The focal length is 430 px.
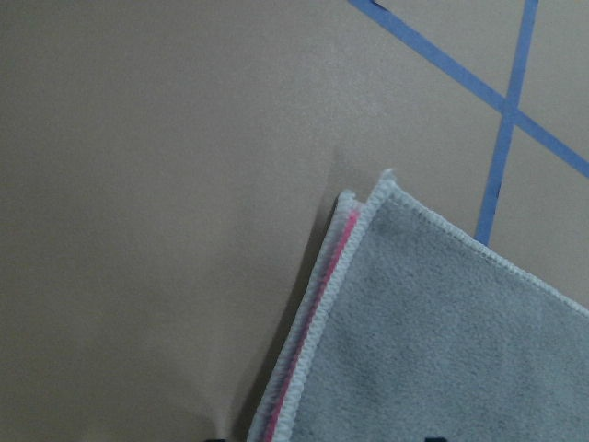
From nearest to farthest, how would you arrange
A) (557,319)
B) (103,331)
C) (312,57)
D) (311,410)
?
(103,331) < (311,410) < (312,57) < (557,319)

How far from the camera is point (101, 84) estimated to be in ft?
0.486

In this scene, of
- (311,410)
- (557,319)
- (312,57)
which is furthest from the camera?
(557,319)

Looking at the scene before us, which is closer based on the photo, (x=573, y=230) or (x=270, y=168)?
(x=270, y=168)

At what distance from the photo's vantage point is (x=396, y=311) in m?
0.183

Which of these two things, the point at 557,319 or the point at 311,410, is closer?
the point at 311,410

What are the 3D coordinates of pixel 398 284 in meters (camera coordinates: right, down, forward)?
(0.045, 0.027, 0.185)

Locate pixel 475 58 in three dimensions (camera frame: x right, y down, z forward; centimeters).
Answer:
(9.7, -8.8, 22.8)

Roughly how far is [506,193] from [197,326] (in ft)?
0.567

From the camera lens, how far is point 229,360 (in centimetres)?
15.7

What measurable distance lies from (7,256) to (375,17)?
7.12 inches

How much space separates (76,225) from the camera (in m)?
0.140

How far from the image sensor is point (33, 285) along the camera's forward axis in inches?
5.26

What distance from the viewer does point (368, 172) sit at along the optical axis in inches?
7.49

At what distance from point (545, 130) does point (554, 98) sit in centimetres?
2.4

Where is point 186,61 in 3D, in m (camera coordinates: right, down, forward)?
(-0.041, -0.061, 0.162)

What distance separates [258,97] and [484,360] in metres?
0.158

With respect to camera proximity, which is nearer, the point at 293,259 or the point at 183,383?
the point at 183,383

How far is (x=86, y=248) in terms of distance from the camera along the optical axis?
5.56 inches

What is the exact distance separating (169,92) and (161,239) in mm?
55

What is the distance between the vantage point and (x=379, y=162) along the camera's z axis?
19.3 centimetres

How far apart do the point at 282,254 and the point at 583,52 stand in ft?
0.811

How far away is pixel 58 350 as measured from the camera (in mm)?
135
